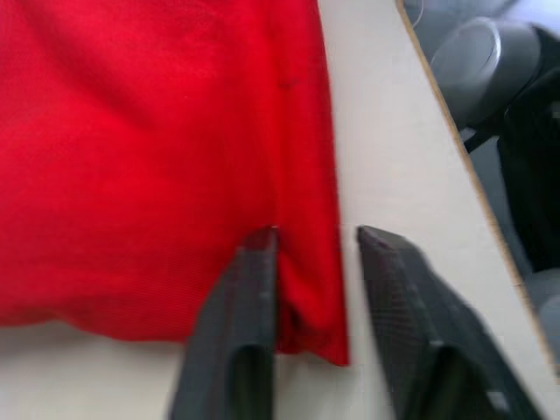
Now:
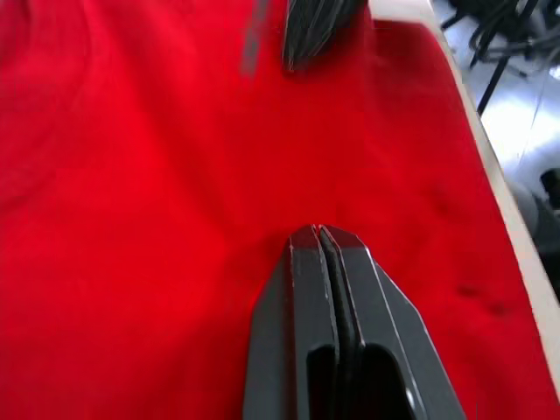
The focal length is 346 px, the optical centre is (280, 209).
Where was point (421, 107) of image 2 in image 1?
out of view
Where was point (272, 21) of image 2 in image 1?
out of view
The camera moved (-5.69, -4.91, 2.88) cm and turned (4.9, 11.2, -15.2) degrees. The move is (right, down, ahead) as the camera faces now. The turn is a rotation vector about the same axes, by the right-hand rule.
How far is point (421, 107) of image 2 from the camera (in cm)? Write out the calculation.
Same point in image 1: out of view, so can't triangulate
Depth ≈ 13.0 cm
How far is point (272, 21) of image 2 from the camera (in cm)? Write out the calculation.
Same point in image 1: out of view, so can't triangulate
Depth ≈ 13.1 cm
